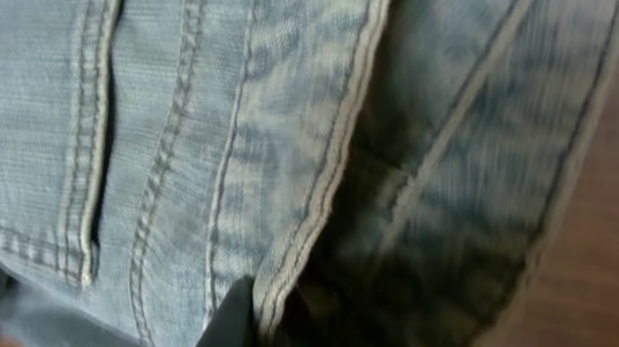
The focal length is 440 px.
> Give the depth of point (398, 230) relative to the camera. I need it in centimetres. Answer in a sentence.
The estimated depth of point (398, 230) from the camera is 14.8 cm.
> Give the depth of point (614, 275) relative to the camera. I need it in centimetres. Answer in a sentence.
The estimated depth of point (614, 275) from the camera is 14.0 cm.
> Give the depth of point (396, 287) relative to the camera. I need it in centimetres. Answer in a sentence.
The estimated depth of point (396, 287) from the camera is 15.2 cm.
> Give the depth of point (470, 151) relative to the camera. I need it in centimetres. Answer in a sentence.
The estimated depth of point (470, 151) from the camera is 14.4 cm.
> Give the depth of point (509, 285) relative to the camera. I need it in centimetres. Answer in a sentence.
The estimated depth of point (509, 285) from the camera is 15.0 cm.
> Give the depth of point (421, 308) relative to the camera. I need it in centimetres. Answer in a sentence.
The estimated depth of point (421, 308) from the camera is 15.4 cm.
